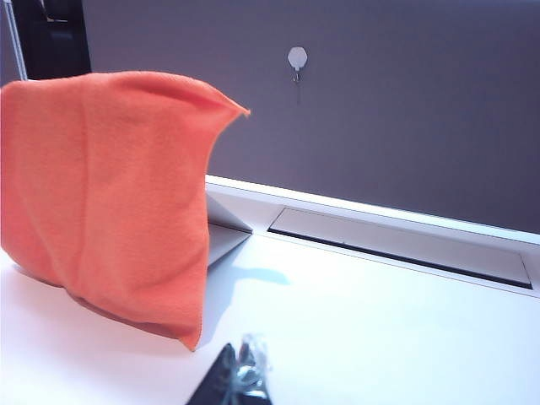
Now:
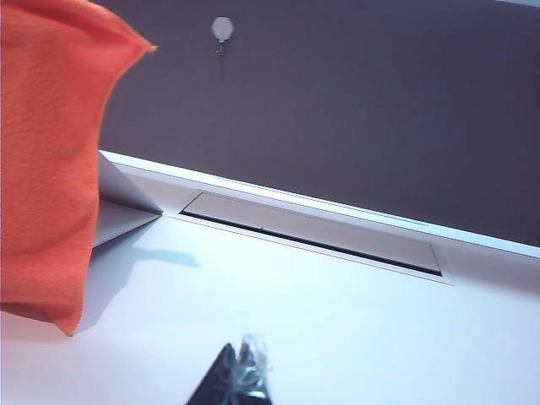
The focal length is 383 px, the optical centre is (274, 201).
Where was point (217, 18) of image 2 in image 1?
[292, 49]
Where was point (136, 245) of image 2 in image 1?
[234, 265]
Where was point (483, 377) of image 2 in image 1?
out of view
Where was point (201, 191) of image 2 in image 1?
[284, 207]
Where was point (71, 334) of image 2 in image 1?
[193, 350]
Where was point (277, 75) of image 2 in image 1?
[351, 95]
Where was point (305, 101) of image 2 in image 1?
[380, 118]
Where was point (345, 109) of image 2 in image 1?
[422, 122]
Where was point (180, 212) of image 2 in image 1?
[268, 229]
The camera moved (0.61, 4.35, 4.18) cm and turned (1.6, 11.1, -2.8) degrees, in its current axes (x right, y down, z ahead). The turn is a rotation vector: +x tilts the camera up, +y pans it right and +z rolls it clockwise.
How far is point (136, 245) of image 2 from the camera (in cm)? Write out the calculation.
In image 1: (234, 265)
Lens distortion: small
Without the rotation = (234, 265) rotated by (-1.6, -11.1, 2.8) degrees = (152, 275)
Disparity in y = 275 - 245 = 30 px
Pixels from centre = 275 - 201 = 74 px
Depth = (focal length * move down - pixels from centre * move ahead) / disparity = (383 * 4.35 - 74 * 4.18) / 30 = (1666.05 - 309.32) / 30 = 1356.73 / 30 = 45.2 cm
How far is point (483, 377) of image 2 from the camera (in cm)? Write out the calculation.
In image 1: out of view, so can't triangulate
Depth by eye ≈ 34.9 cm
